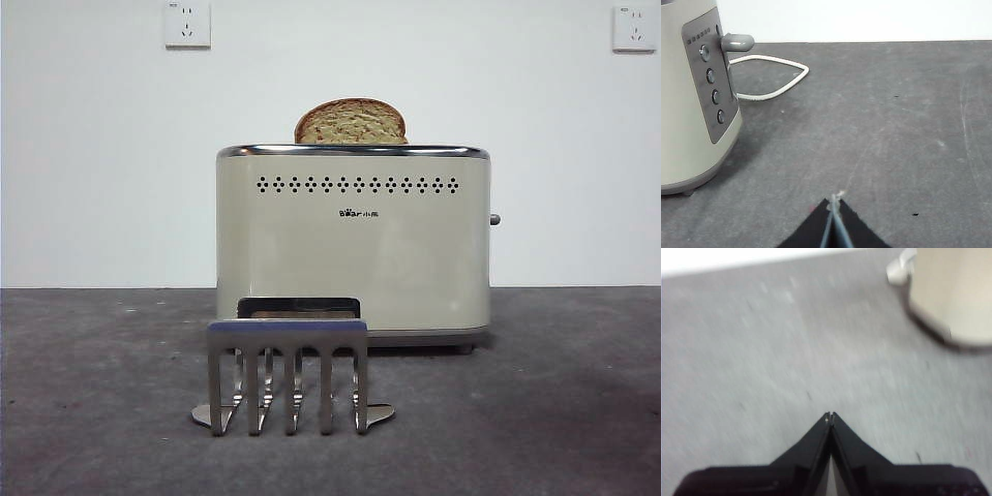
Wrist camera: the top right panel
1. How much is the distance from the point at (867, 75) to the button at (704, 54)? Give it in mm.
327mm
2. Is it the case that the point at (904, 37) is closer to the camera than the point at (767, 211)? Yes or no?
no
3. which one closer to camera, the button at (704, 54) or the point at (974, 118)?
the button at (704, 54)
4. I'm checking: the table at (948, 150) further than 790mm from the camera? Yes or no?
no
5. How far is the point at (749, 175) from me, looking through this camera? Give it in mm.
339mm
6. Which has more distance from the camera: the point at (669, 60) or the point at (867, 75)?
the point at (867, 75)
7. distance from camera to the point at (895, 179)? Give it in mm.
322mm
